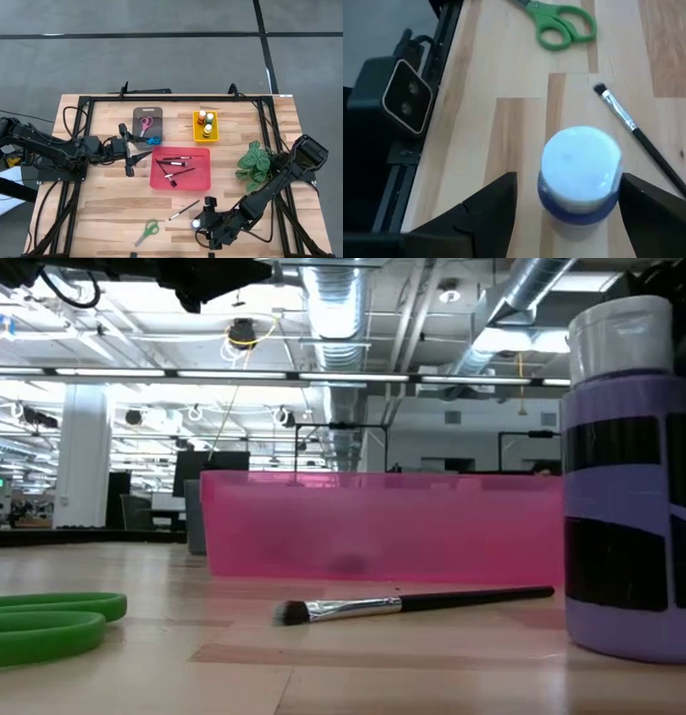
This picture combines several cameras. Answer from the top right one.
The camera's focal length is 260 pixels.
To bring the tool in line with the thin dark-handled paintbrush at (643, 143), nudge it right.
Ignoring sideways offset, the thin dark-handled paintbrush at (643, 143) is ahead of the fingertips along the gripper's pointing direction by 7.6 centimeters.
